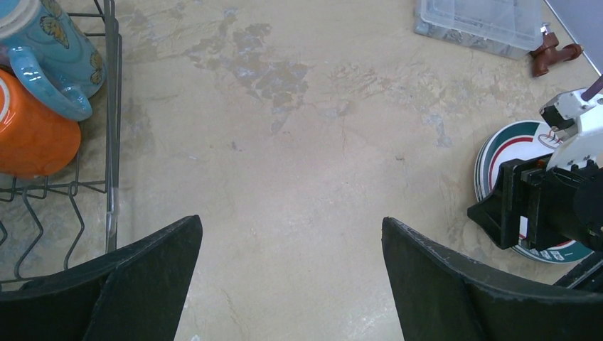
Operator: How far across, left or right, is the plate at (524,141) from the jaws? Write numbers in words.
Robot: Thirty-three centimetres right.
Operator: If the hand keeps moving straight where it points, how far until the fingertips are level with the plate at (524,141)? Write numbers in words.
Robot: Twenty-five centimetres.
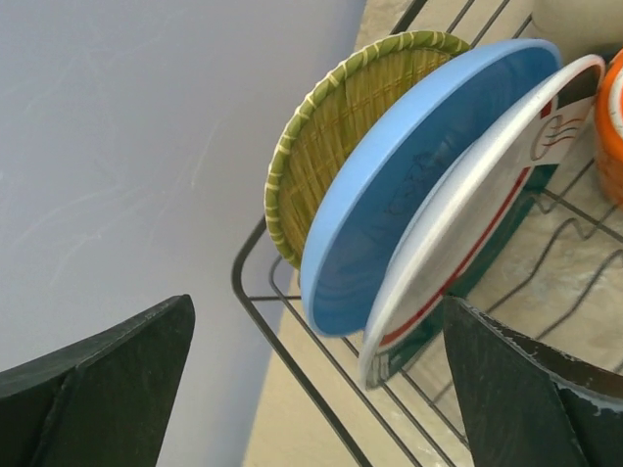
Operator: How far across, left or right, is the blue plate at (452,106) from the jaws? Write numbers in words.
Robot: Five centimetres right.
Operator: If the hand keeps moving straight where it points, how far until the fingertips are level with the blue plate at (452,106)? Write numbers in words.
Robot: Seven centimetres.
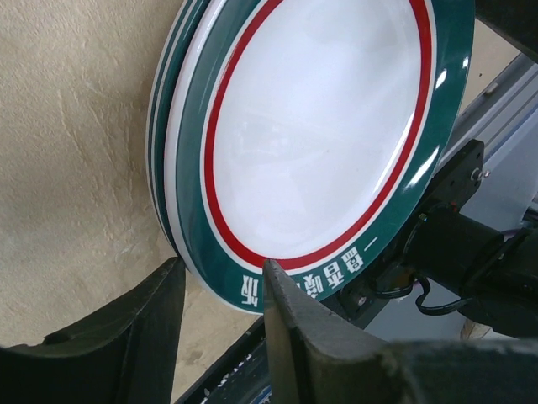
Operator: How far across, left or right, is the plate at (317,97) from the jaws? Write numbers in words.
Robot: Five centimetres right.
Operator: If the hand keeps moving straight where it points, how far until the fingertips are level with the plate at (317,97)? Write numbers in words.
Robot: Eight centimetres.
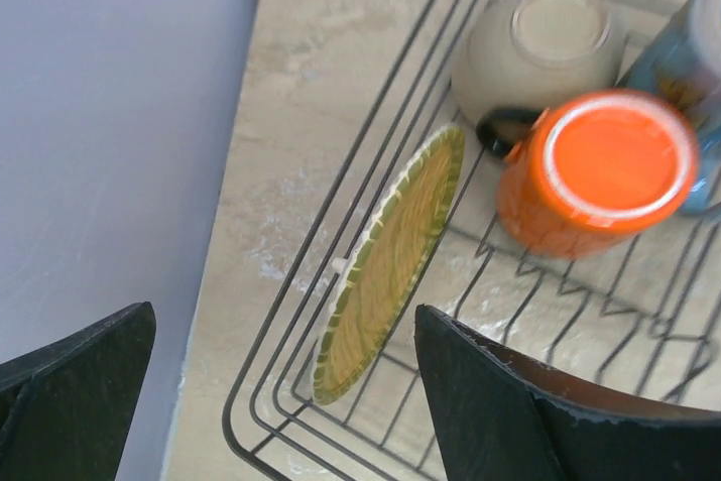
Operator: How far across, left or right, is the orange cup at (602,155) from the jaws? Write numbers in words.
Robot: Seventeen centimetres right.
Operator: If the hand keeps moving straight where it points, how far until the fingertips are level with the orange cup at (602,155)? Write numbers in words.
Robot: Eleven centimetres.
